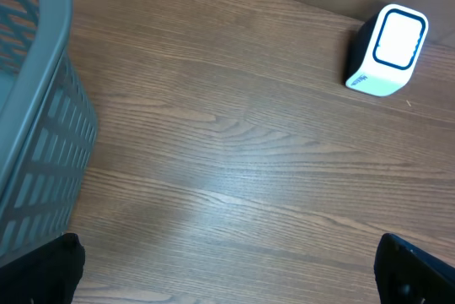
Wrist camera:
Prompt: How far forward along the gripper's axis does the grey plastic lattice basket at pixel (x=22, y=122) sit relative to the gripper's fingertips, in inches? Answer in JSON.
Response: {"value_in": 3.2}

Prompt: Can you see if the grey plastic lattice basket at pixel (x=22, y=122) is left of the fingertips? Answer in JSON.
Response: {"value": true}

